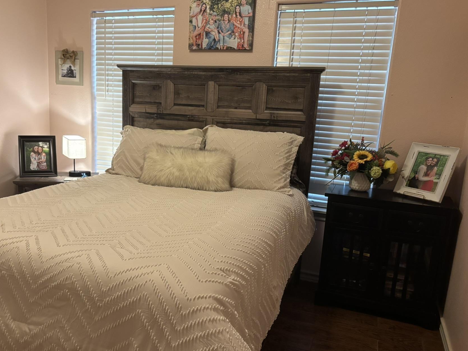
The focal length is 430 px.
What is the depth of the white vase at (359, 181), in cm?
300.8
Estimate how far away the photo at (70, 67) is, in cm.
394.2
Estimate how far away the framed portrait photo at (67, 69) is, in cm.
394.2
